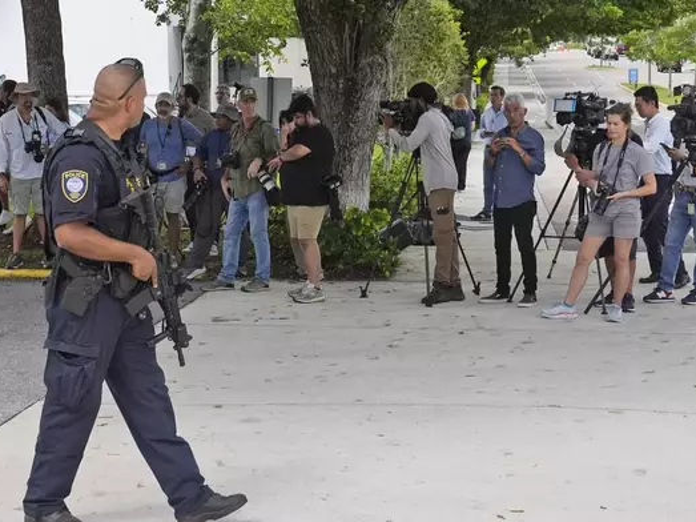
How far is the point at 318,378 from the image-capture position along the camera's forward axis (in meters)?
7.18

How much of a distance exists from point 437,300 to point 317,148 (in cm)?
159

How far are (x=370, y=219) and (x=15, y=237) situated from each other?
136 inches

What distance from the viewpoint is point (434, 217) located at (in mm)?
9431

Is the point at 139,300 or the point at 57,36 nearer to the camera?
the point at 139,300

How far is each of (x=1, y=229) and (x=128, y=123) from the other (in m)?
9.16

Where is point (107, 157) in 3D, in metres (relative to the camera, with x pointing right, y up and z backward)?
(-0.91, 0.39, -4.36)

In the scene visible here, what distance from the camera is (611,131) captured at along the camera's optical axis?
330 inches

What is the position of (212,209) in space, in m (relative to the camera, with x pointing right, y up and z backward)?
(-1.29, 0.49, -10.93)

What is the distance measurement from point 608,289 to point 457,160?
5.82m

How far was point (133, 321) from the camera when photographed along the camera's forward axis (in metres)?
4.54

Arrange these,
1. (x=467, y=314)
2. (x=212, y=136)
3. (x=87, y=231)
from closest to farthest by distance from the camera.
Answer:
(x=87, y=231) < (x=467, y=314) < (x=212, y=136)

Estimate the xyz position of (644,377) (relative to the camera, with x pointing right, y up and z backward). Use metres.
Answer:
(1.85, -0.72, -7.18)

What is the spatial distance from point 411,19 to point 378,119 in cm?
1117

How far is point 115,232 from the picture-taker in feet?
14.5

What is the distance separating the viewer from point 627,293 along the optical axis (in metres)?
9.21

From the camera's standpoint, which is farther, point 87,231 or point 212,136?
point 212,136

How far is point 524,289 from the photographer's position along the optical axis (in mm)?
9487

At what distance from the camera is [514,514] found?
16.1 ft

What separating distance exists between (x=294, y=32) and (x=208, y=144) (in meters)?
21.2

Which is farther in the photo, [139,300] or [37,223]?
[37,223]

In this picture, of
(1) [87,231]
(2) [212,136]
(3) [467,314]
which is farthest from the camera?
(2) [212,136]

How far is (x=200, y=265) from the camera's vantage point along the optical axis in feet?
35.6
